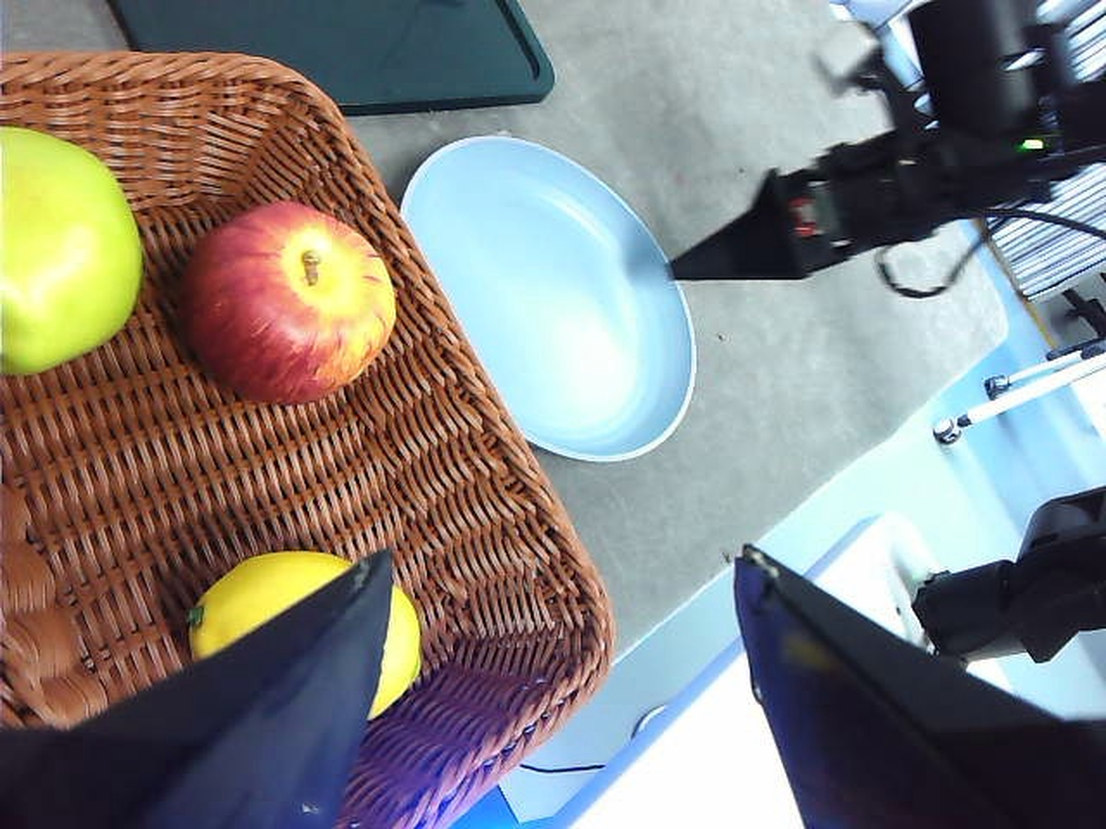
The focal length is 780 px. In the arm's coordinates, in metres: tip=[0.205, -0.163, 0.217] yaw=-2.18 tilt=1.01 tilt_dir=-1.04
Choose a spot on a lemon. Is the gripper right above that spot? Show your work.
Lemon: pixel (266, 582)
Where the gripper would land: (248, 733)
Gap right in the picture ~ -0.014 m, ignoring height (the point only appears right of the landing spot because of the viewpoint)
Gap up in the picture ~ 0.040 m
Picture right, in the arm's axes = (cos(yaw), sin(yaw)) = (cos(-2.18), sin(-2.18)) = (-0.572, -0.820)
Picture up, in the arm's axes = (-sin(yaw), cos(yaw)) = (0.820, -0.572)
Move = gap right * picture right + gap up * picture up = -0.014 * (-0.572, -0.820) + 0.040 * (0.820, -0.572) = (0.041, -0.011) m
Target = tip + move = (0.205, -0.163) + (0.041, -0.011) = (0.246, -0.174) m
Length of the move = sqrt(0.041**2 + (-0.011)**2) = 0.042 m
Lined up (within 0.02 m)? 0.042 >= 0.02, so no
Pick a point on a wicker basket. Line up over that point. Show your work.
Wicker basket: pixel (147, 479)
Where the gripper would land: (248, 733)
Gap right in the picture ~ -0.054 m
Gap up in the picture ~ 0.083 m
Picture right, in the arm's axes = (cos(yaw), sin(yaw)) = (cos(-2.18), sin(-2.18)) = (-0.572, -0.820)
Picture up, in the arm's axes = (-sin(yaw), cos(yaw)) = (0.820, -0.572)
Move = gap right * picture right + gap up * picture up = -0.054 * (-0.572, -0.820) + 0.083 * (0.820, -0.572) = (0.099, -0.003) m
Target = tip + move = (0.205, -0.163) + (0.099, -0.003) = (0.304, -0.166) m
Length of the move = sqrt(0.099**2 + (-0.003)**2) = 0.099 m
Lined up before the move (within 0.02 m)? 0.099 >= 0.02, so no
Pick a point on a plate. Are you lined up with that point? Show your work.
Plate: pixel (571, 306)
Where the gripper would land: (248, 733)
Gap right in the picture ~ 0.140 m
Gap up in the picture ~ 0.252 m
Picture right, in the arm's axes = (cos(yaw), sin(yaw)) = (cos(-2.18), sin(-2.18)) = (-0.572, -0.820)
Picture up, in the arm's axes = (-sin(yaw), cos(yaw)) = (0.820, -0.572)
Move = gap right * picture right + gap up * picture up = 0.140 * (-0.572, -0.820) + 0.252 * (0.820, -0.572) = (0.127, -0.259) m
Target = tip + move = (0.205, -0.163) + (0.127, -0.259) = (0.332, -0.422) m
Length of the move = sqrt(0.127**2 + (-0.259)**2) = 0.288 m
Lined up (within 0.02 m)? 0.288 >= 0.02, so no
